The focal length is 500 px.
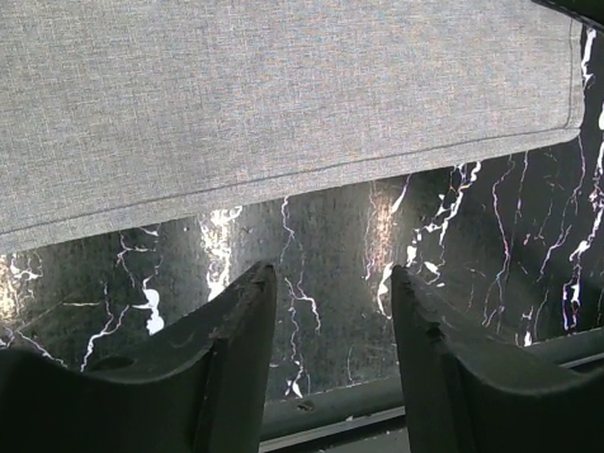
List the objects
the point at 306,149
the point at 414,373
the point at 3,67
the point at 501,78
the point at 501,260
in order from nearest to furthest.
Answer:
the point at 414,373 < the point at 3,67 < the point at 306,149 < the point at 501,78 < the point at 501,260

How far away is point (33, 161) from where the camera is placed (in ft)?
0.745

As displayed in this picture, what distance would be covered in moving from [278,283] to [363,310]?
62mm

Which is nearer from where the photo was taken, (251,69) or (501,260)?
(251,69)

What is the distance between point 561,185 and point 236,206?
239 mm

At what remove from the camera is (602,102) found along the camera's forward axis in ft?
1.112

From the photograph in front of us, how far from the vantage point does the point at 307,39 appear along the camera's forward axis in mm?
252

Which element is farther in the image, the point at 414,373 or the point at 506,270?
the point at 506,270

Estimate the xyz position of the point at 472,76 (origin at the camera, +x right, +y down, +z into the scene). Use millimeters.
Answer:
(105, -92, 293)

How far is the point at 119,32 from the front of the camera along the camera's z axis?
22.4 centimetres

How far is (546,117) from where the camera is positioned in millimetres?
322

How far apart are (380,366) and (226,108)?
0.196m

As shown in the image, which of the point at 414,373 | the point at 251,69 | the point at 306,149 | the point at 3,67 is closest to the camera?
the point at 414,373

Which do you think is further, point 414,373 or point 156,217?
point 156,217

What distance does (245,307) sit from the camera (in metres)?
0.107

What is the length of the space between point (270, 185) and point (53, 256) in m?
0.109

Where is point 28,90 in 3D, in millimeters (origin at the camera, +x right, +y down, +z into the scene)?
(-117, -58, 219)

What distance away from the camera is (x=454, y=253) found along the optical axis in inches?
12.89

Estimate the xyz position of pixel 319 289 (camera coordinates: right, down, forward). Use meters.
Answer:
(0.011, 0.038, 0.298)

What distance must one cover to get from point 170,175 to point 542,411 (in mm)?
225

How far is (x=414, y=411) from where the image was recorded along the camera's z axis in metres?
0.116

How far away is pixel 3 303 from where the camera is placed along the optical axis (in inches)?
9.44

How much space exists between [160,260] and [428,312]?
0.183 m
